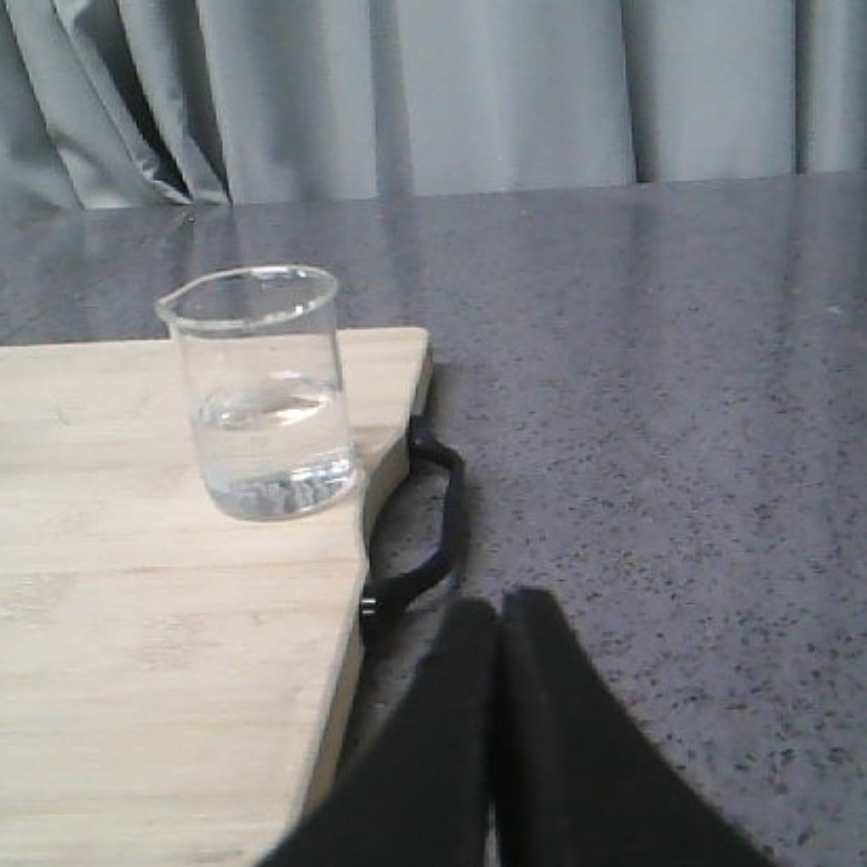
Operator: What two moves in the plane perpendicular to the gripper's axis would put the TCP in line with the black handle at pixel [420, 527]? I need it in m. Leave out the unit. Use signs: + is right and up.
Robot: [-0.025, -0.080]
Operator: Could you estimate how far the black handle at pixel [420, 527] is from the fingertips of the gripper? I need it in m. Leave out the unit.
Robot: 0.201
